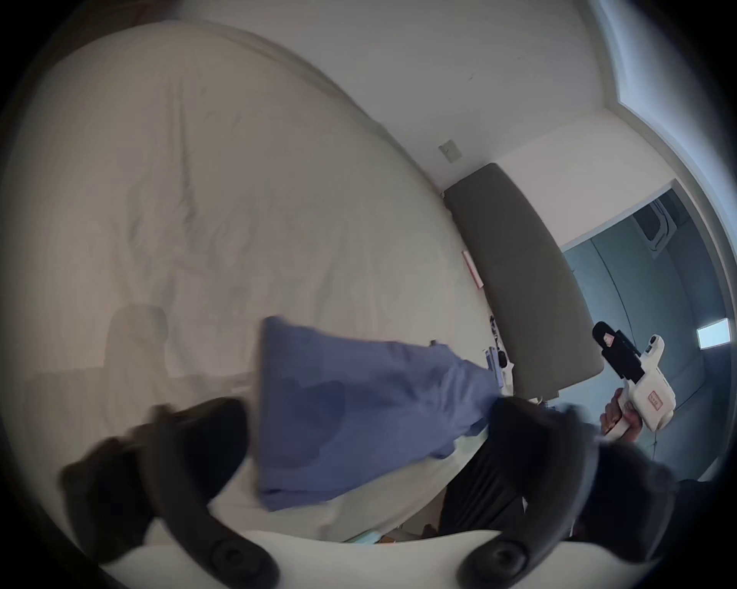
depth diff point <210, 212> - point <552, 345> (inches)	-25.2
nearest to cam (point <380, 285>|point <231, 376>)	point <231, 376>
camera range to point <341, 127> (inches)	18.2
